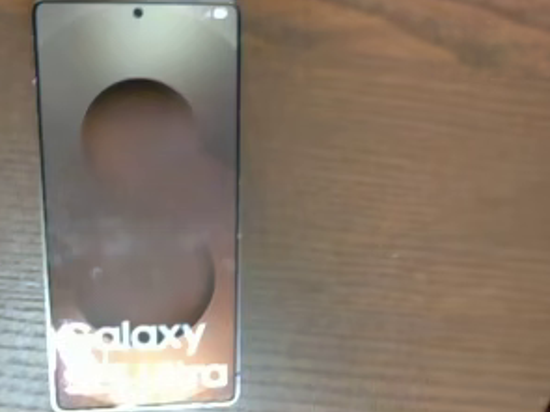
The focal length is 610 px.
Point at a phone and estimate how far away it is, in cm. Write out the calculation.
Position in the image: (137, 56)
Opposite edges: (43, 206), (239, 206)
Apparent span = 239 − 43 = 196 px
Actual span ≈ 7.9 cm
Distance from the camera = focal length × actual span / apparent span = 610 × 7.9 / 196 = 24.6 cm
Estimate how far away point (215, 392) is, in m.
0.258
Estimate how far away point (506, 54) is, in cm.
25.5
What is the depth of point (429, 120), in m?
0.256
